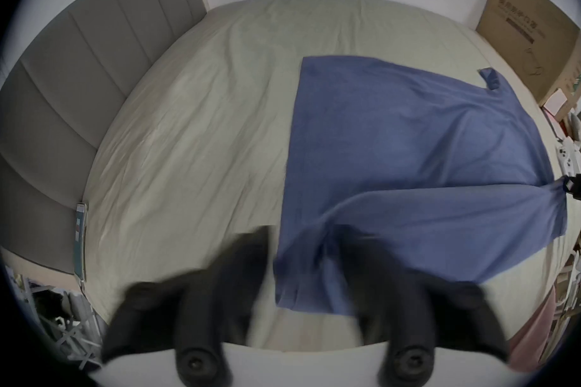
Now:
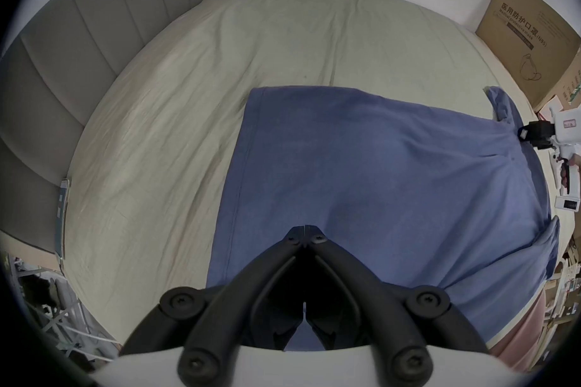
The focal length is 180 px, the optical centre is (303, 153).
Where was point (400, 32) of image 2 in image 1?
[406, 42]
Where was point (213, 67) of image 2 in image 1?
[229, 90]
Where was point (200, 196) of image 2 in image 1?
[232, 223]
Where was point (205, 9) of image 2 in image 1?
[210, 26]
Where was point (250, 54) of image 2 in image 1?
[264, 76]
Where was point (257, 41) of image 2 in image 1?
[270, 62]
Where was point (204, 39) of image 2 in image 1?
[214, 59]
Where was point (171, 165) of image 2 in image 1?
[199, 193]
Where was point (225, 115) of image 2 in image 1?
[248, 142]
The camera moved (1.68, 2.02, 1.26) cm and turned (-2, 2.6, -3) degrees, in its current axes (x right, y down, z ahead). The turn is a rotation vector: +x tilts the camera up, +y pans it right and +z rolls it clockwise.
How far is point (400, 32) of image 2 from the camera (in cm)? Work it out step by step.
In image 1: (406, 42)
Lens distortion: too large to triangulate
Depth ~ 32.9 cm
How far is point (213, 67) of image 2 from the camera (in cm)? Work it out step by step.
In image 1: (229, 90)
Lens distortion: too large to triangulate
Depth ~ 24.4 cm
